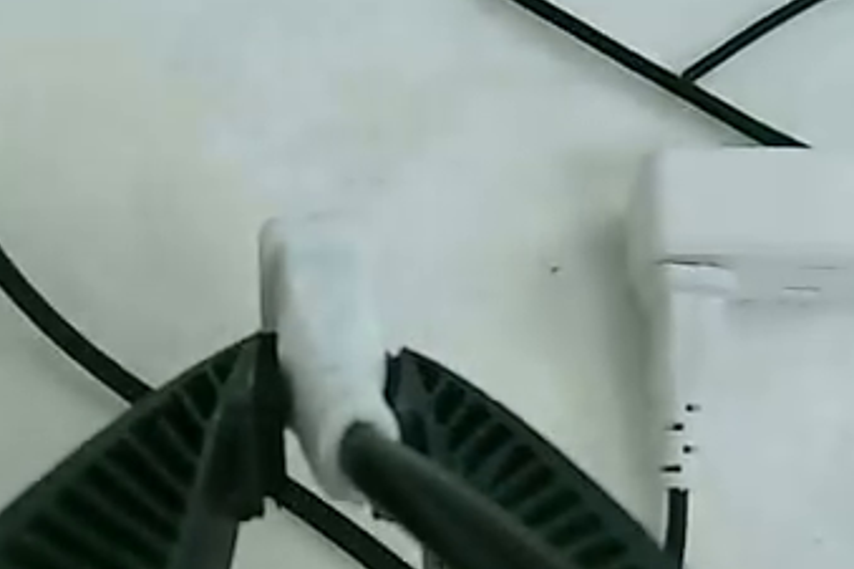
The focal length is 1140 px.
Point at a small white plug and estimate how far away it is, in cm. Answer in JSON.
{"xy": [321, 298], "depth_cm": 13.7}
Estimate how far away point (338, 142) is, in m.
0.25
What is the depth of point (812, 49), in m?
0.26
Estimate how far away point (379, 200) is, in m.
0.24
